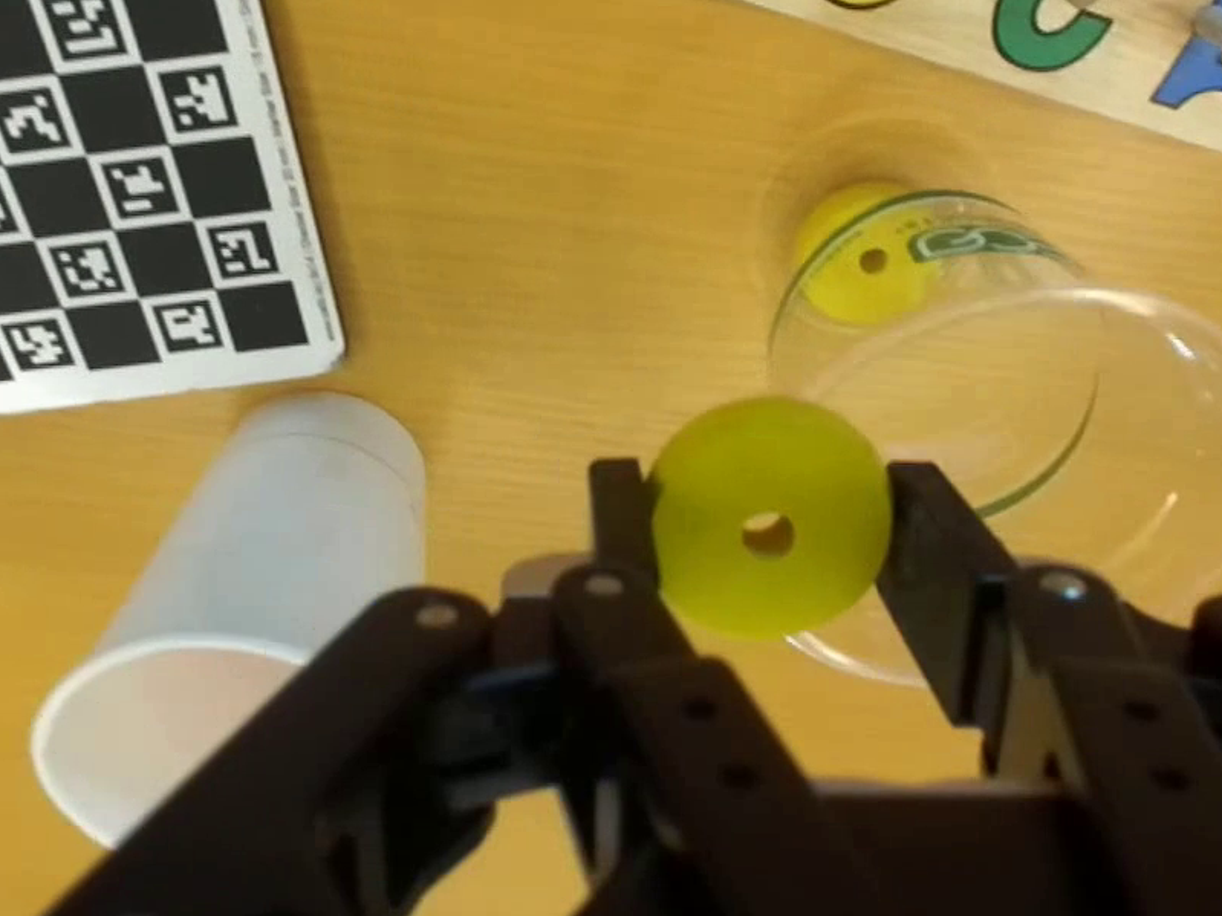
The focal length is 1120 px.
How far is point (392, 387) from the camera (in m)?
0.320
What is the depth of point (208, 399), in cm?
32.2
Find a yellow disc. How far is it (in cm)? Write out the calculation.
Location: (765, 456)
Edges: (768, 396), (775, 638)
Apparent span = √((775 − 768)² + (638 − 396)²) = 242 px
Actual span ≈ 3.7 cm
Distance = focal length × actual span ÷ apparent span = 1120 × 3.7 ÷ 242 = 17.1 cm
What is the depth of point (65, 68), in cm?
25.5
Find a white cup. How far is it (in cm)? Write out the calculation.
Location: (302, 528)
Edges: (32, 759), (410, 434)
Apparent span = √((410 − 32)² + (759 − 434)²) = 499 px
Actual span ≈ 12.6 cm
Distance = focal length × actual span ÷ apparent span = 1120 × 12.6 ÷ 499 = 28.3 cm
